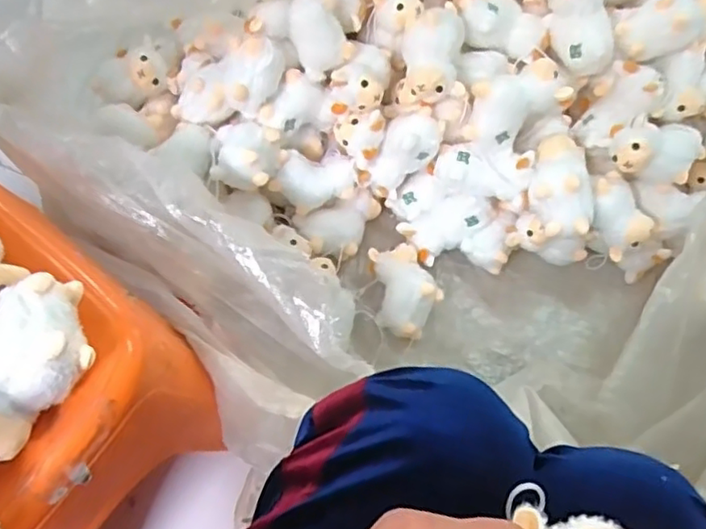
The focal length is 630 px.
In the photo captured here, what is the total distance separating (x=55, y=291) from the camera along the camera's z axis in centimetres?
46.1

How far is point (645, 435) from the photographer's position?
26.20 inches

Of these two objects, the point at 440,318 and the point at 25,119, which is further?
the point at 440,318

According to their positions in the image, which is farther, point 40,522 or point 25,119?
point 25,119

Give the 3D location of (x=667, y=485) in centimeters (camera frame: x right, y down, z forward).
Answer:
(15.7, 11.0, 31.4)

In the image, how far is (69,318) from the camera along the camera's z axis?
45.6 cm

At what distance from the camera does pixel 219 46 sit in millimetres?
799

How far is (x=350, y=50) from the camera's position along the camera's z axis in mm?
753

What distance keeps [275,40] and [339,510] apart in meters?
0.573

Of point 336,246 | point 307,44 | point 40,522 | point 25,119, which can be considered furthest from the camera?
point 336,246

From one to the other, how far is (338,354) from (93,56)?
21.51 inches

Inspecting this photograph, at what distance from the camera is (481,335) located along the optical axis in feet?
2.721

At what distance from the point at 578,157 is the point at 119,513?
0.681 metres

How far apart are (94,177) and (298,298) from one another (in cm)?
24.3

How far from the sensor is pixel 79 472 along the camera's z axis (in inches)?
18.26

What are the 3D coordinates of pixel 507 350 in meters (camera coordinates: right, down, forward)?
(0.201, 0.112, 0.823)

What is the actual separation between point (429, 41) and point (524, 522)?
22.50 inches

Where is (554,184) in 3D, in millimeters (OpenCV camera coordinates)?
(231, -92, 724)

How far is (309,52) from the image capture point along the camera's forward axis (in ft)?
2.445

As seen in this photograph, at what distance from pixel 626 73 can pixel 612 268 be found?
0.249 metres

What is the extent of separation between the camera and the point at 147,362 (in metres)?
0.492

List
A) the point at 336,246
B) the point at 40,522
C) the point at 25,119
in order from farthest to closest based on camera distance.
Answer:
1. the point at 336,246
2. the point at 25,119
3. the point at 40,522
